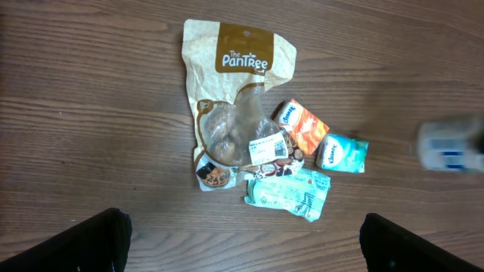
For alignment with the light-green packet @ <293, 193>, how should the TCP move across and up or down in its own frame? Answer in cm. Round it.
right: 7 centimetres, then down: 15 centimetres
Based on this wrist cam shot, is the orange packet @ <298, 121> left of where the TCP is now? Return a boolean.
false
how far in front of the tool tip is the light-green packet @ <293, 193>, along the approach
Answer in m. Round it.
0.20 metres
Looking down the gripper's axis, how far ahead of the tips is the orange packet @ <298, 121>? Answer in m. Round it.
0.25 metres
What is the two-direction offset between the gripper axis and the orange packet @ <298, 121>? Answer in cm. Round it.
right: 8 centimetres, then down: 6 centimetres
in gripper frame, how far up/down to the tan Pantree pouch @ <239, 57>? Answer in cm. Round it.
up: 3 centimetres
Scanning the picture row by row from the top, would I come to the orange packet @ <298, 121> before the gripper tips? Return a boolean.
true
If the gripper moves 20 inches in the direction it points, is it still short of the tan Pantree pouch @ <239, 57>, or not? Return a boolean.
false
